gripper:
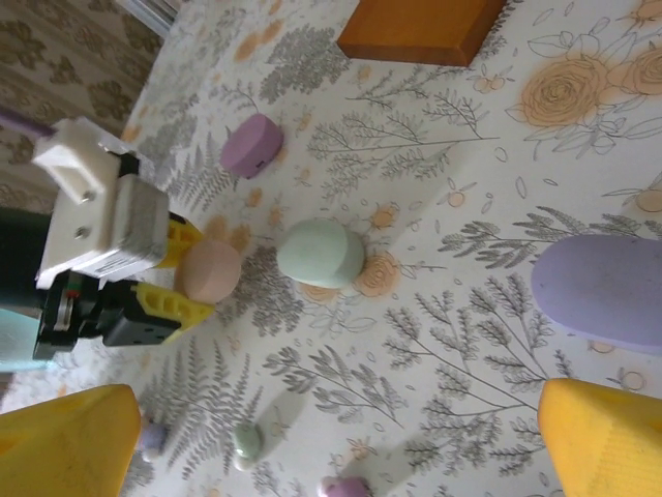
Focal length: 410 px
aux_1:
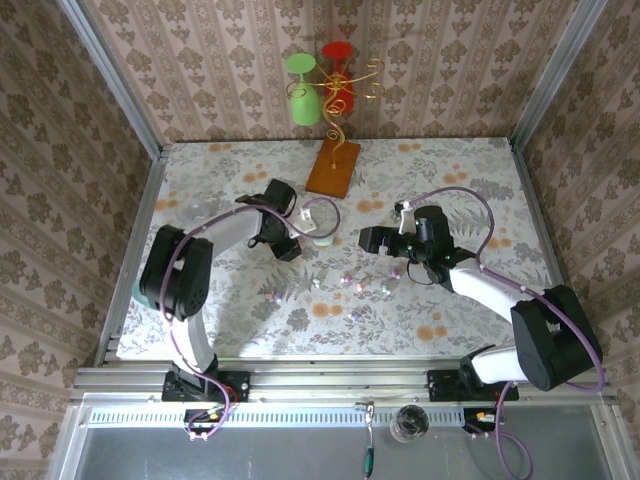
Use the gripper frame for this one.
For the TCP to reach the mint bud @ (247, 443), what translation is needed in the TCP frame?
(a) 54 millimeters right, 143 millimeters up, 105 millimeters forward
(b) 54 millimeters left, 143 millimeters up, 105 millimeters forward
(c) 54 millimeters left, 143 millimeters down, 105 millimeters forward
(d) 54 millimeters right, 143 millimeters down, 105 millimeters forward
(c)
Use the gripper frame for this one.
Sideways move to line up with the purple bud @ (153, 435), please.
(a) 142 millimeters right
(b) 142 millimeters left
(b)
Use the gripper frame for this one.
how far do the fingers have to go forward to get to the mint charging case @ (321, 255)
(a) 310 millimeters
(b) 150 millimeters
(b)
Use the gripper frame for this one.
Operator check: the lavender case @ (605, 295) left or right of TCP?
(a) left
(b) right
(b)
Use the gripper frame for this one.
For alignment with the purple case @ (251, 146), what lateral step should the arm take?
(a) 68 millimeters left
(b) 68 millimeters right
(a)
